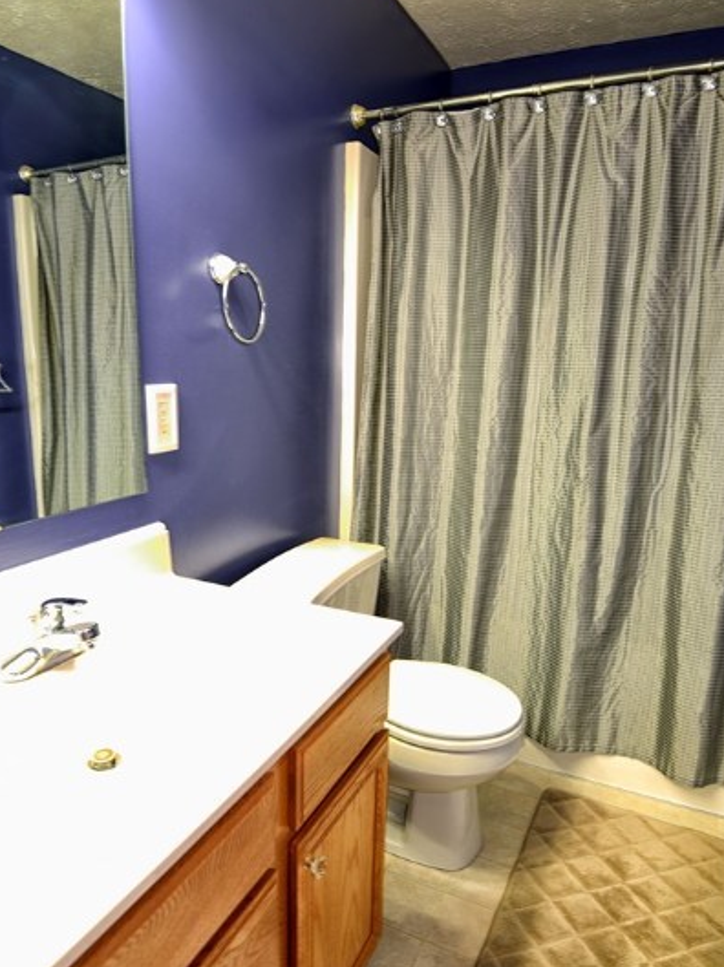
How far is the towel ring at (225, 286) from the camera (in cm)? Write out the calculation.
Edges: (226, 254), (253, 345)
Physical size ≈ 22.2 cm
Size in pixels = √((253 - 226)² + (345 - 254)²) = 95 px
Focal length ≈ 620 px
Depth = focal length × physical size / size in pixels = 620 × 22.2 / 95 = 144.9 cm
